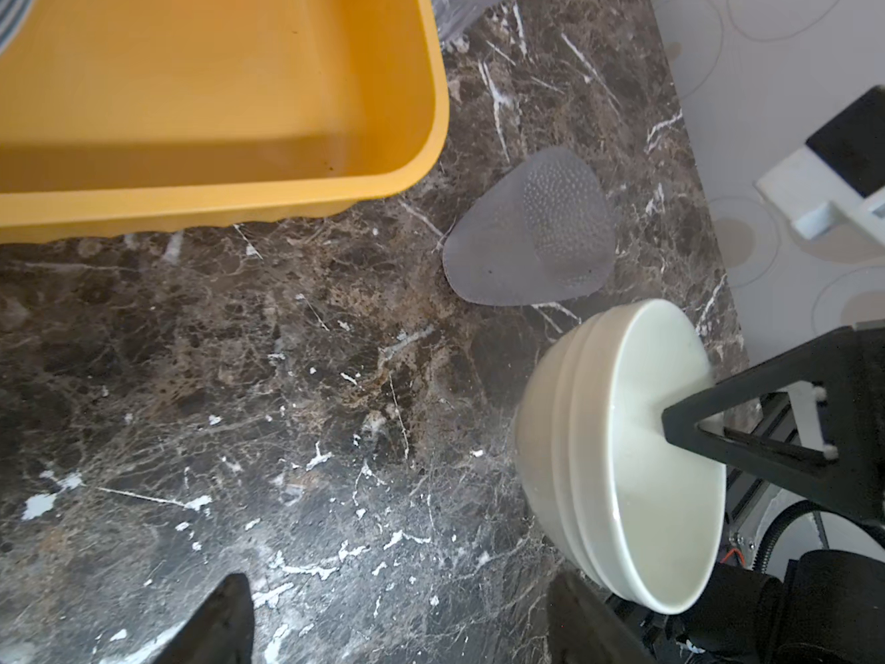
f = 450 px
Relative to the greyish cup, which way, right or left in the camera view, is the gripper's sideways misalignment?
Left.

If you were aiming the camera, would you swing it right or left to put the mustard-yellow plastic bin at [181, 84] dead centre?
Left.

